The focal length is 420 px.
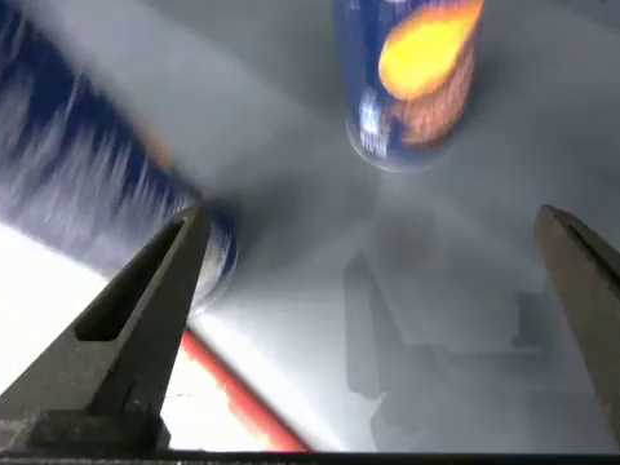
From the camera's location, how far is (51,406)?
6.7 cm

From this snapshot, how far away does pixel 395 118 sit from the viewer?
0.184 metres

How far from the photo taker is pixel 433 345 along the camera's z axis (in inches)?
7.30

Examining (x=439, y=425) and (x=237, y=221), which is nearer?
(x=439, y=425)

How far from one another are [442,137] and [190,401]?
7.02 inches

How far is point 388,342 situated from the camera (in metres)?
0.189

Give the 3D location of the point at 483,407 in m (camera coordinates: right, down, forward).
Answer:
(0.074, 0.074, 0.173)

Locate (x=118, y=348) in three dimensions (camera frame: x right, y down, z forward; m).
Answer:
(-0.034, 0.021, 0.077)

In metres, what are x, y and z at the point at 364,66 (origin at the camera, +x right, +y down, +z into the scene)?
(0.021, -0.065, 0.163)

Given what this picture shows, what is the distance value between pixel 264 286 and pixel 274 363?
38 mm

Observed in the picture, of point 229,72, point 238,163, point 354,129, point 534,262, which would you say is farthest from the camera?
point 229,72

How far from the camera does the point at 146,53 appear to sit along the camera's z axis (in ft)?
0.994

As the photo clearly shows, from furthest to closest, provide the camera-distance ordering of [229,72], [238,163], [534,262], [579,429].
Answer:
[229,72] > [238,163] > [534,262] > [579,429]

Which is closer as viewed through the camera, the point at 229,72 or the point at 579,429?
the point at 579,429

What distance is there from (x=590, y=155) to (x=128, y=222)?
21.8 cm

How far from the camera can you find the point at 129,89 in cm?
29.2

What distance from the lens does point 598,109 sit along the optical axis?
0.700 feet

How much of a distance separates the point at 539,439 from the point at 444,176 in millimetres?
126

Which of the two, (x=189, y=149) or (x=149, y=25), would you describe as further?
(x=149, y=25)

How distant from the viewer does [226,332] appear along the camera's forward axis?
0.209m

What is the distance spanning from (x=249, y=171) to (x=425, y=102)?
0.365 ft

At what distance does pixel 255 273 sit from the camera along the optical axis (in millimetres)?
215

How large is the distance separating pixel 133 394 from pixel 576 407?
0.173 metres
